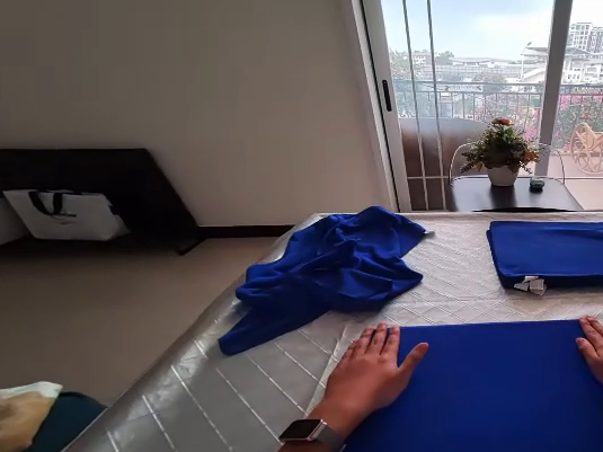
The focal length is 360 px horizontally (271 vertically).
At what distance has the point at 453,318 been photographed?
20.19 inches

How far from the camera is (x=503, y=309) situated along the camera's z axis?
0.498 meters

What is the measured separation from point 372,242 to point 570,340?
0.482 m

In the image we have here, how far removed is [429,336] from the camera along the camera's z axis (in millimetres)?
485

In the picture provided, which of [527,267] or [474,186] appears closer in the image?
[527,267]

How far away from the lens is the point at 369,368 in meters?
0.439

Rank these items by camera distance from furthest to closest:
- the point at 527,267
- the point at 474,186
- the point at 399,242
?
the point at 474,186
the point at 399,242
the point at 527,267

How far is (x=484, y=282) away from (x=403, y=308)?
15.6 centimetres

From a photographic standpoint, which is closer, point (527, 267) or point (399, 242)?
point (527, 267)

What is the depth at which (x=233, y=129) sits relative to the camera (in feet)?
6.722

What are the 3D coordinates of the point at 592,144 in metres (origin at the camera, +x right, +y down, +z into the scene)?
(2.547, -1.124, 2.760)

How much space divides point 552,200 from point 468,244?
20.58 inches

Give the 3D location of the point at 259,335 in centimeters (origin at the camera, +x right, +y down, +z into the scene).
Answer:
(-5.6, 20.4, 58.7)

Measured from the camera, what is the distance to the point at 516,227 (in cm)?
72.0

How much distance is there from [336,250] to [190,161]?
1.629 m

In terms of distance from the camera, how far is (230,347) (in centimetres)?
58.7

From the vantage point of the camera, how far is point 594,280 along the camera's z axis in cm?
48.7

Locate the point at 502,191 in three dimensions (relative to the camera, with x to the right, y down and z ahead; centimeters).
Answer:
(61.9, -17.2, 110.8)

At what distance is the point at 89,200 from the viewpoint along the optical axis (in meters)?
2.623

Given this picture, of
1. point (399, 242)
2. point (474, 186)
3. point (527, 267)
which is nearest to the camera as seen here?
point (527, 267)

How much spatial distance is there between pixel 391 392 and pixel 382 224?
54.1 centimetres

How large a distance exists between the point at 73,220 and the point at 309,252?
7.175ft
